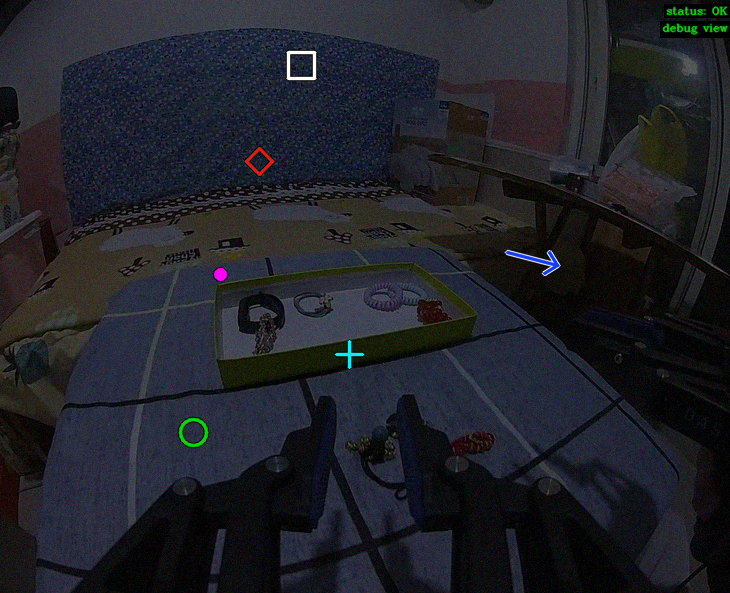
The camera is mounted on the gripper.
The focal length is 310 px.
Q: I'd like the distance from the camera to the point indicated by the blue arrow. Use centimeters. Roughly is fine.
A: 98 cm.
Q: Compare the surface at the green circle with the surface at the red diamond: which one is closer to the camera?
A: The surface at the green circle.
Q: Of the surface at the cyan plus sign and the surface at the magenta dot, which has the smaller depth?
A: The surface at the cyan plus sign.
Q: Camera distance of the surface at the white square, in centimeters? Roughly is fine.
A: 115 cm.
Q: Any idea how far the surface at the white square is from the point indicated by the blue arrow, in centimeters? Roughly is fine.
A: 141 cm.
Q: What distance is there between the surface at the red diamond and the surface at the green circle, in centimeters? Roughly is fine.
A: 138 cm.
